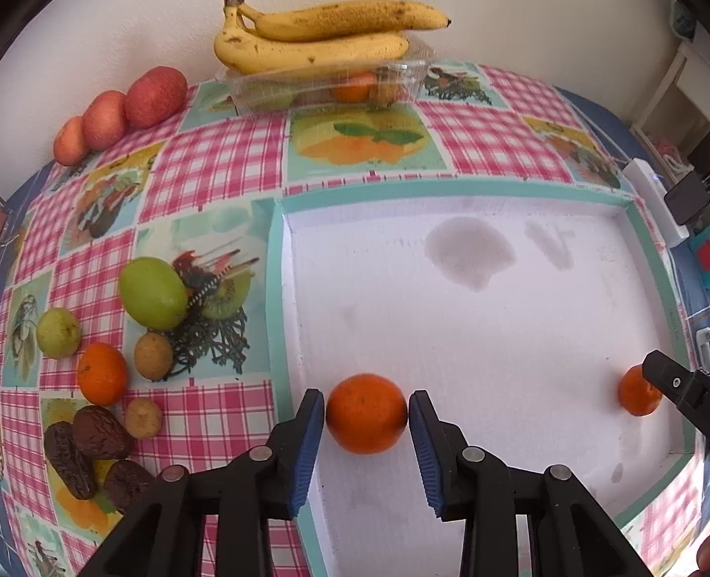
**Camera distance of the orange @ (366, 412) in centimeters? Just the number.**
9.9

**Camera distance of point (559, 268) in centimeters? Just the number.**
16.9

**Camera distance of the white tray @ (527, 278) in centimeters? Just the number.**
16.5

